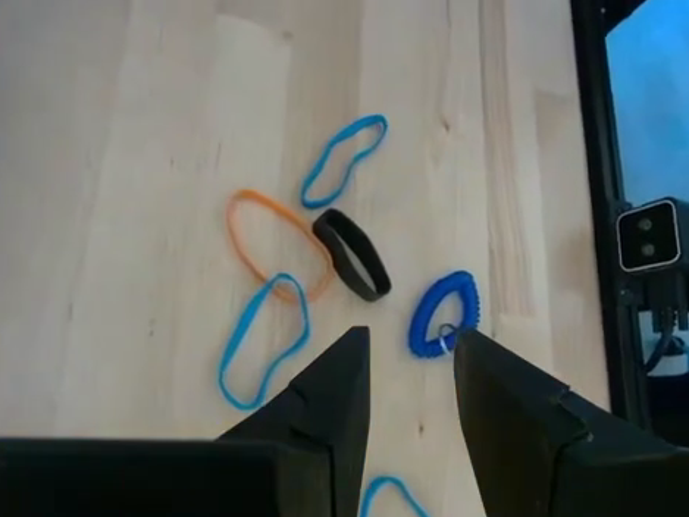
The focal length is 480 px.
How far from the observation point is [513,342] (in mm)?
299

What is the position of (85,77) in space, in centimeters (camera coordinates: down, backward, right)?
(-9.9, -26.4, -14.1)

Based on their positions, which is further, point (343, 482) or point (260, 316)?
point (260, 316)

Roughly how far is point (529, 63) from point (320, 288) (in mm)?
249

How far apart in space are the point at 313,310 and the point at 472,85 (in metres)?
0.204

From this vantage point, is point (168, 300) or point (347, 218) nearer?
point (168, 300)

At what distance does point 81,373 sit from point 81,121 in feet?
0.433

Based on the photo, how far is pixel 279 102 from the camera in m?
0.294

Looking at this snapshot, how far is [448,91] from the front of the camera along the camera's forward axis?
0.334m

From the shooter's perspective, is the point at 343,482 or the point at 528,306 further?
the point at 528,306

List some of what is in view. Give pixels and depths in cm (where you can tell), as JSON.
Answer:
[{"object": "bench", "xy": [110, 171], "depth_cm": 25.6}, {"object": "blue coil band", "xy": [445, 313]}]

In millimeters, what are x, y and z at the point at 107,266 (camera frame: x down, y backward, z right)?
(4, -244, -119)

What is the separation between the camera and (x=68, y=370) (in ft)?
0.747

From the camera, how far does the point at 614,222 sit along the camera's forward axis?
33.5 centimetres

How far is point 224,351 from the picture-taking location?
0.250 meters

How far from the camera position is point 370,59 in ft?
1.054

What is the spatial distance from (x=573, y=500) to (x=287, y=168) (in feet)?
0.825

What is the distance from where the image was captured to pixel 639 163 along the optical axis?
151.6cm
